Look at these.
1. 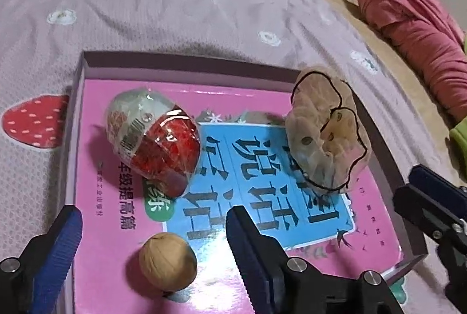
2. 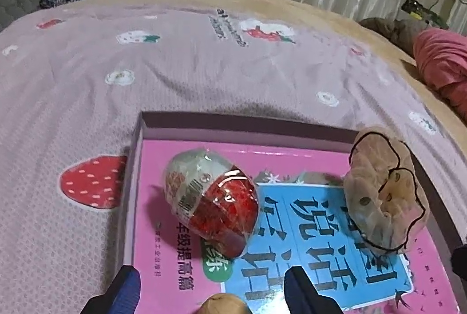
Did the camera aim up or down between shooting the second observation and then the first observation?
Down

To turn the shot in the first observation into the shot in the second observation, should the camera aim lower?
No

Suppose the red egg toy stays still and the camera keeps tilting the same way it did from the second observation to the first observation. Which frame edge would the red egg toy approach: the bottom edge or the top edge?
The top edge

